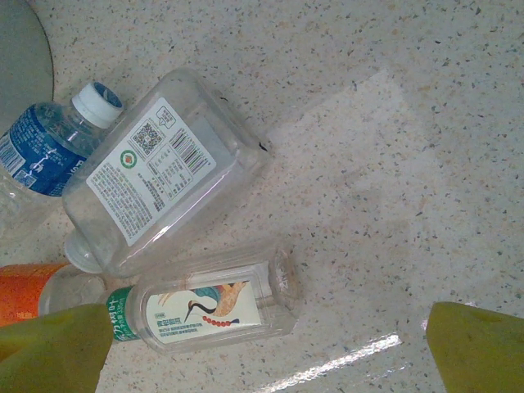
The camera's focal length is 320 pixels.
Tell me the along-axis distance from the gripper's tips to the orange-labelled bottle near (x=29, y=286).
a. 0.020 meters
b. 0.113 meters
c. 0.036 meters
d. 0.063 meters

b. 0.113 meters

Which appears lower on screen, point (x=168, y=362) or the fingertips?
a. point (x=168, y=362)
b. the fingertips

a. point (x=168, y=362)

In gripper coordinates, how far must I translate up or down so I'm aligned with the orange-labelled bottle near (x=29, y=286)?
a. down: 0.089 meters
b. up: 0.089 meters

a. down: 0.089 meters

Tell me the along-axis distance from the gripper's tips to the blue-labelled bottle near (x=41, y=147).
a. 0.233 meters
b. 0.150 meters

b. 0.150 meters

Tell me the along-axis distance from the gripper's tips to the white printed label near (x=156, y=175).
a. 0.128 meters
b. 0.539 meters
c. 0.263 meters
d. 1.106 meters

a. 0.128 meters

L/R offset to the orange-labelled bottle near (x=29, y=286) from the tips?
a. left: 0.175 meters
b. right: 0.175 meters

a. left: 0.175 meters

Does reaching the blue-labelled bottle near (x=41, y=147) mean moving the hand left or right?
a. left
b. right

a. left

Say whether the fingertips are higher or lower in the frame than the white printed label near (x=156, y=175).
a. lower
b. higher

a. lower

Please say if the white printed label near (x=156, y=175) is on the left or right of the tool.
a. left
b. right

a. left

